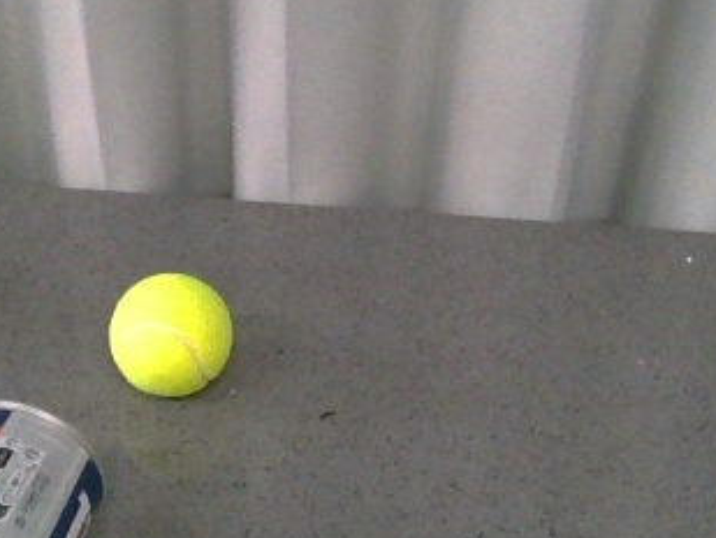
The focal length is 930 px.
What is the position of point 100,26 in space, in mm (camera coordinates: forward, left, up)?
(628, 181, 170)

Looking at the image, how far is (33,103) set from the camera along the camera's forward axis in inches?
27.45

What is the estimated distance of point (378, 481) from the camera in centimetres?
47.8

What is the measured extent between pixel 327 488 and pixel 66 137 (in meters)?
0.37

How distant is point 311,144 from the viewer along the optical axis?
0.69m

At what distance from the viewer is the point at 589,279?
0.65 meters

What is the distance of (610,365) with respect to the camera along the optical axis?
57.4 centimetres

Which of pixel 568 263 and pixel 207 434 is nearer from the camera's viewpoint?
pixel 207 434

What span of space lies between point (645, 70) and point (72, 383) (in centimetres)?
46.4

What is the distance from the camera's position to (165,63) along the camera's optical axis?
2.210 ft

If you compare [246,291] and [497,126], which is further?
[497,126]

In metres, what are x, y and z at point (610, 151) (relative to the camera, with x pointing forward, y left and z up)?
(0.726, -0.194, 0.091)

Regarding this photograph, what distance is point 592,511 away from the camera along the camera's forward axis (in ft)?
1.55

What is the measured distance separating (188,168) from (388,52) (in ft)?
0.61

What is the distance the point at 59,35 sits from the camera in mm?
638

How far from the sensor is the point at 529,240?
0.69 metres

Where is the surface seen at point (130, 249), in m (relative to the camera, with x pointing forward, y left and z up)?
(0.642, 0.160, 0.014)

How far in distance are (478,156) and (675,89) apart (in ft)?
0.49

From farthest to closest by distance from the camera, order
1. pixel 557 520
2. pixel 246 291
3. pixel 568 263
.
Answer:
pixel 568 263 > pixel 246 291 > pixel 557 520

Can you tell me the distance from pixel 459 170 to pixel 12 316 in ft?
1.13

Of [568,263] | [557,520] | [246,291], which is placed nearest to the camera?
[557,520]

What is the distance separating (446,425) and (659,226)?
0.31 m

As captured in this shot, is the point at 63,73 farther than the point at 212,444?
Yes
